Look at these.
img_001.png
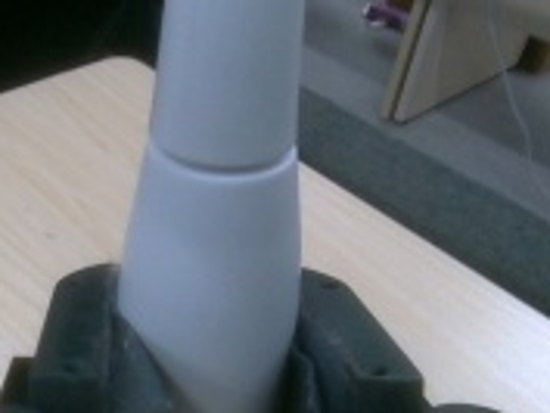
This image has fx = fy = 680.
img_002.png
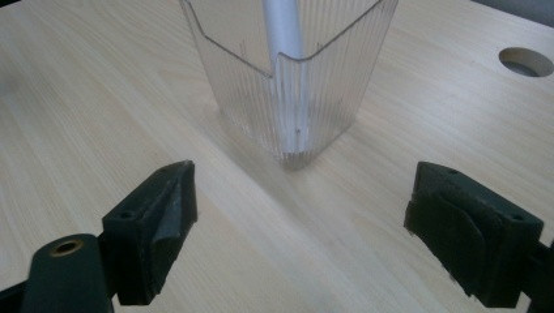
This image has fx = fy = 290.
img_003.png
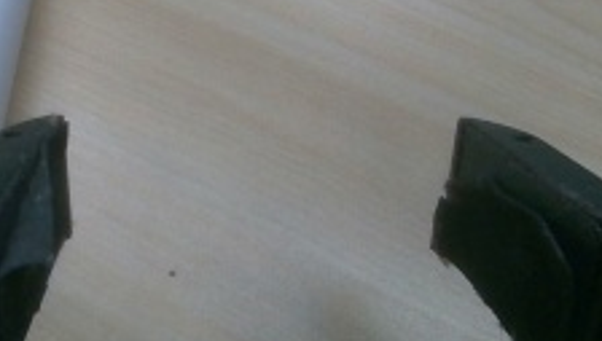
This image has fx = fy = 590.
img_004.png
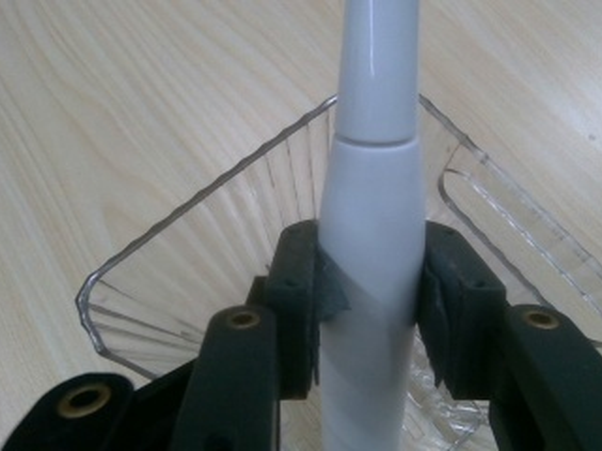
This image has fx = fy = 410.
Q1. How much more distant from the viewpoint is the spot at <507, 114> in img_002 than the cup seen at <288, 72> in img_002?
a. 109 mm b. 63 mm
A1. a

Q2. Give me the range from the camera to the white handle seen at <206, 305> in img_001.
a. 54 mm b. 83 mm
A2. b

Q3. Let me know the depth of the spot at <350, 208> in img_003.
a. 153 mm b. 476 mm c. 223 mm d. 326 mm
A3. a

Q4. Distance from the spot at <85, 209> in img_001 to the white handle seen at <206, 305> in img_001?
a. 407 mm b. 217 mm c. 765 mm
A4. a

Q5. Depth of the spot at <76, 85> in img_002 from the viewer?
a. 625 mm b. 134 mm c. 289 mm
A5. c

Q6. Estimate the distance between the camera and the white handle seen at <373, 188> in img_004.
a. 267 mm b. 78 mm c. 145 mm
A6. b

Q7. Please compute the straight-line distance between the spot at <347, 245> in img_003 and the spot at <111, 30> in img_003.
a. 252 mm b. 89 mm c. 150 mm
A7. b

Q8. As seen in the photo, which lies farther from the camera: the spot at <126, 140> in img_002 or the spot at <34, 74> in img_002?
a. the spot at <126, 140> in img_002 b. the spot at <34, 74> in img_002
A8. b

